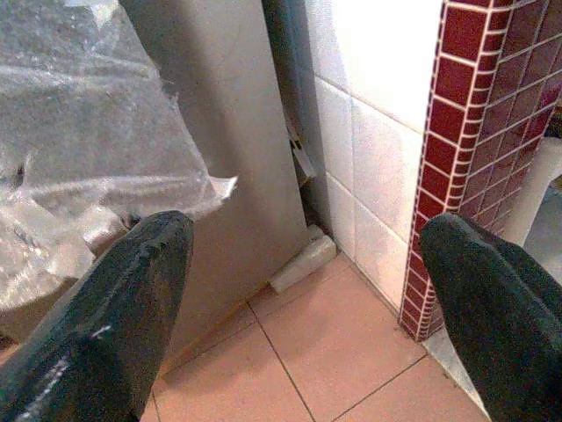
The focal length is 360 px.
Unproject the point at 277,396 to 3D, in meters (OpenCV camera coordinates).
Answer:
(-0.005, 0.404, 0.749)

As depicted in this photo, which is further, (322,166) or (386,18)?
(322,166)

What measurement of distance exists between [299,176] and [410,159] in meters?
0.324

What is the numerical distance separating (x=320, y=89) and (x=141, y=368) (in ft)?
2.244

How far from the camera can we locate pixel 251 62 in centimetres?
59.3

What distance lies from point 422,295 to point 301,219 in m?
0.323

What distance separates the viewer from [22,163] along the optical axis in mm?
408

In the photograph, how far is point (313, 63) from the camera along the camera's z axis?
2.215 ft

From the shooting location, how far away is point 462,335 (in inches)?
3.19

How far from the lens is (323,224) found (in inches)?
39.68

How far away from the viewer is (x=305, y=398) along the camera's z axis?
73.6 centimetres

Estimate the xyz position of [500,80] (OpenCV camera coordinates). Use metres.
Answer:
(0.237, -0.134, 0.383)

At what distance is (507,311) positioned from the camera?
0.065 meters

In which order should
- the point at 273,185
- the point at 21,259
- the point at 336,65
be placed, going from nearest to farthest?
the point at 21,259 < the point at 336,65 < the point at 273,185

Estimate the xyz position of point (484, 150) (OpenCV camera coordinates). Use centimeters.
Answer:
(25.8, -6.8, 45.0)

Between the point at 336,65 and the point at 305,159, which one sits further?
the point at 305,159

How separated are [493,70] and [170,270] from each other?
16.08 inches

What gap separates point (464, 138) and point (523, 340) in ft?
1.373

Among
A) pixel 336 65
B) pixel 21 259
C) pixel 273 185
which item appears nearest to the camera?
pixel 21 259

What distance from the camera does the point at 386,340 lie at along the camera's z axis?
0.782 metres

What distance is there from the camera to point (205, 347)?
2.797 ft

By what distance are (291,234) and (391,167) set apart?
0.347m
